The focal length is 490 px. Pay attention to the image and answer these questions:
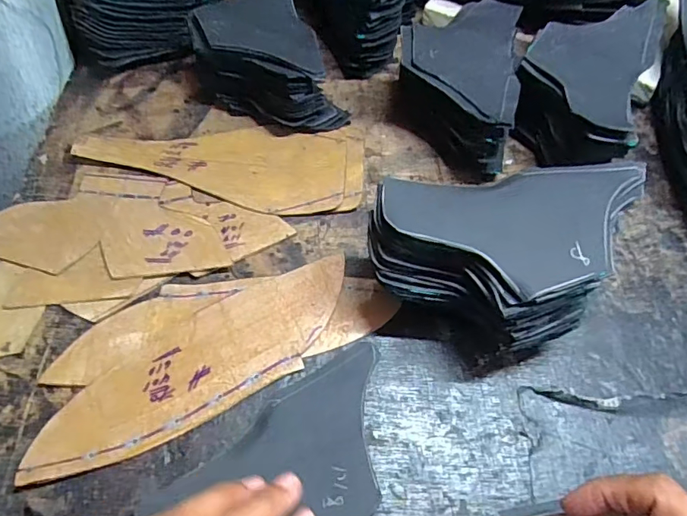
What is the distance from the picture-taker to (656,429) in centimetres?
29.2

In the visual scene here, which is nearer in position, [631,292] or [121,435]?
[121,435]

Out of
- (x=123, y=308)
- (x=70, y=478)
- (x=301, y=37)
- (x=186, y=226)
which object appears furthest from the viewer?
(x=301, y=37)

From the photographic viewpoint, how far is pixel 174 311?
308 mm

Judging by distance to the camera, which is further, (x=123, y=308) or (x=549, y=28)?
(x=549, y=28)

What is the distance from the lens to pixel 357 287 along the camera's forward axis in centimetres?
32.8

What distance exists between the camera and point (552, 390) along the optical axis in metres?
0.30

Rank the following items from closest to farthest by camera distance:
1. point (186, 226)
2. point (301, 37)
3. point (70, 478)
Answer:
point (70, 478) < point (186, 226) < point (301, 37)

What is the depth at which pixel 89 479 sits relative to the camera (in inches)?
9.96

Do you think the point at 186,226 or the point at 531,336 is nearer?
the point at 531,336

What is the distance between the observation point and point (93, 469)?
25.5 centimetres

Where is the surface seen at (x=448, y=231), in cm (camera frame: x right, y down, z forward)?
(5.6, -1.4, 26.5)

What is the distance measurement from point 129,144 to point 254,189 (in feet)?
0.36

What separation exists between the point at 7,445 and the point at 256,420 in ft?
0.43

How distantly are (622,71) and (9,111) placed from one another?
48.5cm

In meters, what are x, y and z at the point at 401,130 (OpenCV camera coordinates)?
(0.048, -0.108, 0.417)

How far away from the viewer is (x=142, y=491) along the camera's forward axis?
0.25 metres

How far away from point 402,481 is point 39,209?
0.30 m

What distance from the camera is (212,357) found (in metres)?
0.29

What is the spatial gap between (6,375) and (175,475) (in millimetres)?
117

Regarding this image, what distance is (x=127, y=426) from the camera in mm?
267

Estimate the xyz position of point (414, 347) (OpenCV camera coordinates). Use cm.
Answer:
(4.4, 5.6, 31.0)

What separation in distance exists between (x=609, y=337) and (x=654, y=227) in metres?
0.11
